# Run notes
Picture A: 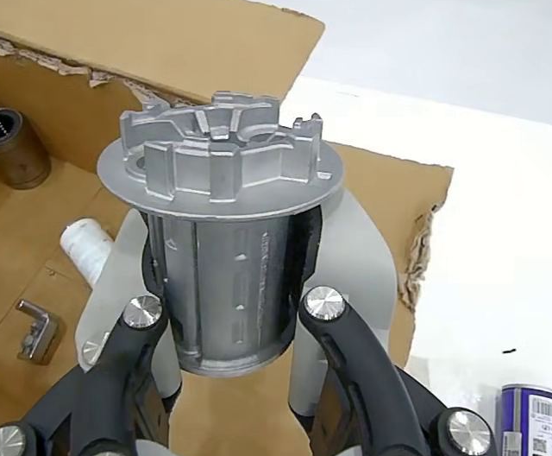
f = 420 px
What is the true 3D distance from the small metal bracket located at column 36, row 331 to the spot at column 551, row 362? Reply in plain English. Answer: Straight-line distance, the small metal bracket located at column 36, row 331 to the spot at column 551, row 362: 441 mm.
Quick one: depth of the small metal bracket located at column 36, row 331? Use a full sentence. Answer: Relative to the camera, the small metal bracket located at column 36, row 331 sits at a depth of 346 mm.
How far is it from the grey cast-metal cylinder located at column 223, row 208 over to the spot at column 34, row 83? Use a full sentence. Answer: The direct distance between the grey cast-metal cylinder located at column 223, row 208 and the spot at column 34, row 83 works out to 338 mm.
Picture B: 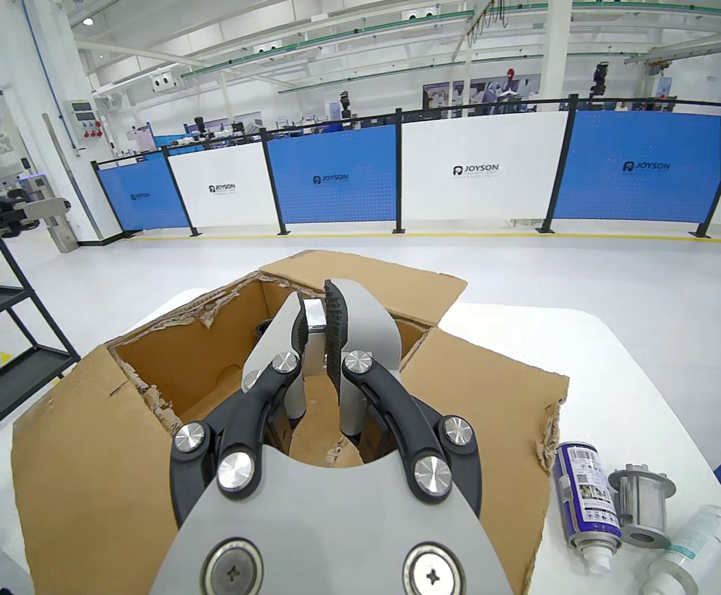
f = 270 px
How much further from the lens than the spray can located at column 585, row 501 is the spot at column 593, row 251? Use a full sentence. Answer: Depth-wise, the spot at column 593, row 251 exceeds the spray can located at column 585, row 501 by 1937 mm.
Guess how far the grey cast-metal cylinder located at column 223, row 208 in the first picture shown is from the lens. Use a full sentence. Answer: The range from the camera to the grey cast-metal cylinder located at column 223, row 208 in the first picture shown is 86 mm.
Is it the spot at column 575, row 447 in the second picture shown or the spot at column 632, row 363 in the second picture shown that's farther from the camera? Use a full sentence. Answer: Comparing how far the spot at column 575, row 447 in the second picture shown and the spot at column 632, row 363 in the second picture shown are from the camera, the farther is the spot at column 632, row 363 in the second picture shown.
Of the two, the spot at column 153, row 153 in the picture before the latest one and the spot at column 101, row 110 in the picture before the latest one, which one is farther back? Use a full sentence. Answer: Of the pair the spot at column 153, row 153 in the picture before the latest one and the spot at column 101, row 110 in the picture before the latest one, the one farther out is the spot at column 101, row 110 in the picture before the latest one.
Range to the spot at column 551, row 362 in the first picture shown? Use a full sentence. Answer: Looking through the camera, the spot at column 551, row 362 in the first picture shown is about 364 mm away.
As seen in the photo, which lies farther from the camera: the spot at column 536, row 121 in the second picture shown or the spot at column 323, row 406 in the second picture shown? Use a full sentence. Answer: Of the spot at column 536, row 121 in the second picture shown and the spot at column 323, row 406 in the second picture shown, the one with the larger depth is the spot at column 536, row 121 in the second picture shown.
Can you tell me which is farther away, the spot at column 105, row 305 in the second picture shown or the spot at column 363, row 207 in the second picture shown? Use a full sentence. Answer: Checking the spot at column 105, row 305 in the second picture shown against the spot at column 363, row 207 in the second picture shown, the farther from the camera turns out to be the spot at column 363, row 207 in the second picture shown.
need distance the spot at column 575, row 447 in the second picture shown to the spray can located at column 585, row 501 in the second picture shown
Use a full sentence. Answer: The spray can located at column 585, row 501 in the second picture shown lies at a distance from the spot at column 575, row 447 in the second picture shown of about 56 mm.
